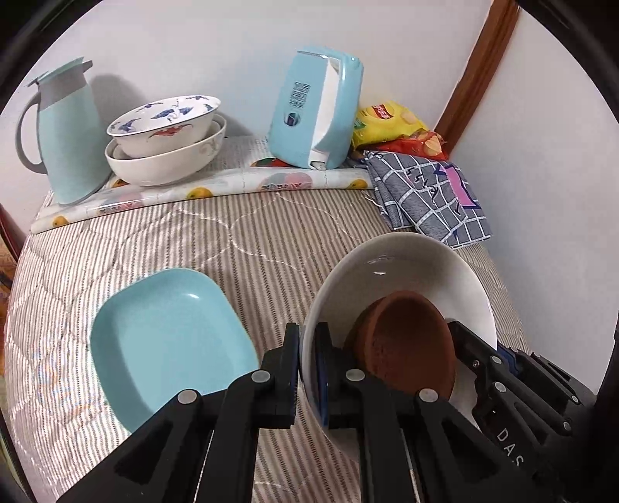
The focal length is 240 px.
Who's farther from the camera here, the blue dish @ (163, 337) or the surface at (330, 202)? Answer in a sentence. Seen from the camera, of the blue dish @ (163, 337) and the surface at (330, 202) the further one is the surface at (330, 202).
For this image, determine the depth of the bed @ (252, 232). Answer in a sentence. Looking through the camera, the bed @ (252, 232) is about 0.289 m away.
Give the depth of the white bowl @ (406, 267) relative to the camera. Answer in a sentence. The camera depth at the white bowl @ (406, 267) is 0.136 m.
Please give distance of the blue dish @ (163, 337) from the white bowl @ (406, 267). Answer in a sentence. The segment joining the blue dish @ (163, 337) and the white bowl @ (406, 267) has a length of 0.211 m.
